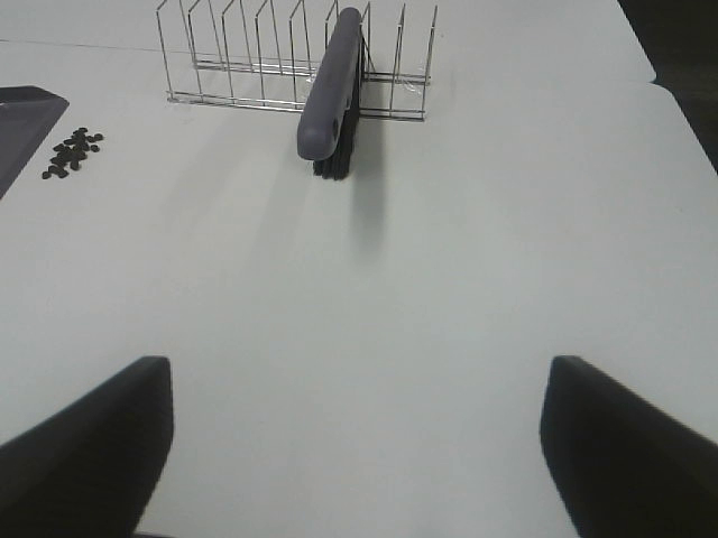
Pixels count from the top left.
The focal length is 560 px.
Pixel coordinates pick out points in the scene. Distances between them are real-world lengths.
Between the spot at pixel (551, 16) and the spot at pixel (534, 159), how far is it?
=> A string stretched from the spot at pixel (534, 159) to the spot at pixel (551, 16) would measure 13 inches.
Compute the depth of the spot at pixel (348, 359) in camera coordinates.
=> The z-distance from the camera to the spot at pixel (348, 359) is 16 inches.
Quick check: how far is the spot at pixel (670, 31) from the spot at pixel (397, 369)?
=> Taking depth into account, the spot at pixel (670, 31) and the spot at pixel (397, 369) are 96 inches apart.
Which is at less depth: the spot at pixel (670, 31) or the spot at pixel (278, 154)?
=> Checking the spot at pixel (670, 31) against the spot at pixel (278, 154), the one with less depth is the spot at pixel (278, 154).
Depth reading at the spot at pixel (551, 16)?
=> The distance from the camera to the spot at pixel (551, 16) is 32 inches.
